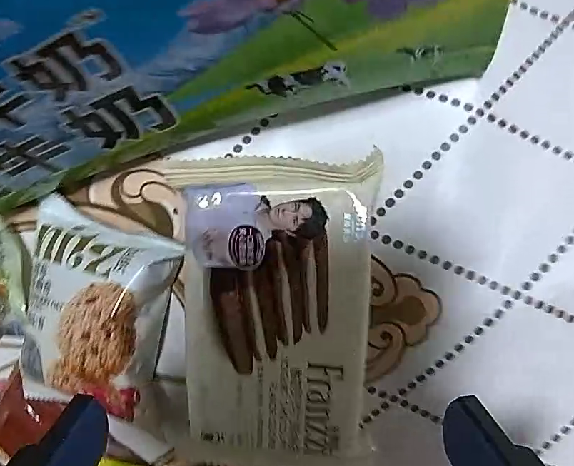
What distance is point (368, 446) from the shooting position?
165 millimetres

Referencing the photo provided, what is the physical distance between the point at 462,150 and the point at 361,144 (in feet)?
0.135

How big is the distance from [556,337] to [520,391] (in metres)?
0.026

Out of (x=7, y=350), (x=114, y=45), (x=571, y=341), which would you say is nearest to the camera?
(x=114, y=45)

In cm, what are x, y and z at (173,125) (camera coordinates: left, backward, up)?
(4.3, -16.0, 4.1)

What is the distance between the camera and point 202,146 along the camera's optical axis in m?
0.185

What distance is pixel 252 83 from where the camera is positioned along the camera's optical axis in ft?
0.474

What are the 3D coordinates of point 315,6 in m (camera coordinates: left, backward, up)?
(-0.008, -0.110, 0.063)

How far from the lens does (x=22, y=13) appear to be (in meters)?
0.082

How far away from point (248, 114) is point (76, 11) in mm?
85

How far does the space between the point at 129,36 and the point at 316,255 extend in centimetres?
9.2

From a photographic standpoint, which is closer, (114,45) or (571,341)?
(114,45)

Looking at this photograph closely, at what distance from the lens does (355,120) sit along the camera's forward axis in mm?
175

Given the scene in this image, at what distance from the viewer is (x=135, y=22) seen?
0.100m

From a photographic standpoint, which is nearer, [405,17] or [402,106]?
[405,17]

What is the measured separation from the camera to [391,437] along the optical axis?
0.544 feet

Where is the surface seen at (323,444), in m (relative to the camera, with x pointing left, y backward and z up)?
(-0.014, -0.155, -0.081)

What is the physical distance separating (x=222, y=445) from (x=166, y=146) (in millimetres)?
126

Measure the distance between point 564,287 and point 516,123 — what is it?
0.069 m

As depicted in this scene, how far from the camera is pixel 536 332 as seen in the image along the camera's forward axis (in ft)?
0.497

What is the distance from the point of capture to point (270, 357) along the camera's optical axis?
154 mm

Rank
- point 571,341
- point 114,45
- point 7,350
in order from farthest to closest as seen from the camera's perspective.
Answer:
point 7,350 → point 571,341 → point 114,45
